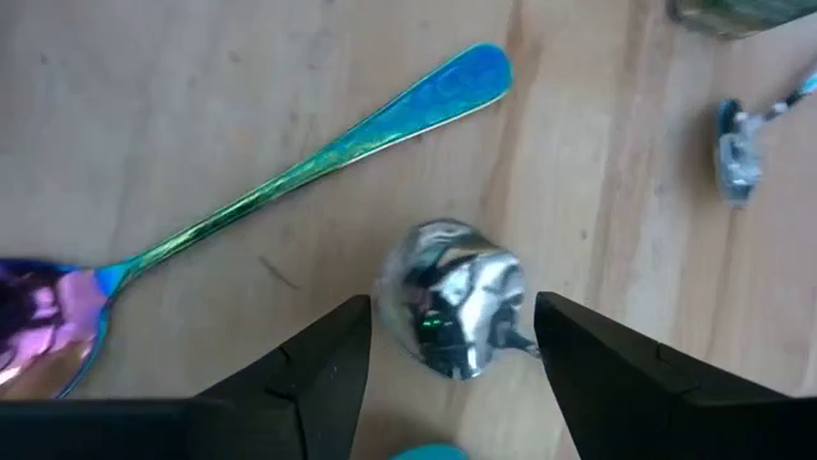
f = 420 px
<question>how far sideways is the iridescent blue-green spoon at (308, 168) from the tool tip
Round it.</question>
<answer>4 cm left</answer>
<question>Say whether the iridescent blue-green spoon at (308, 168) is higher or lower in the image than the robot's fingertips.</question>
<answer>higher</answer>
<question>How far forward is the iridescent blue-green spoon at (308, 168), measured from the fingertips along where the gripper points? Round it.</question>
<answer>approx. 1 cm</answer>
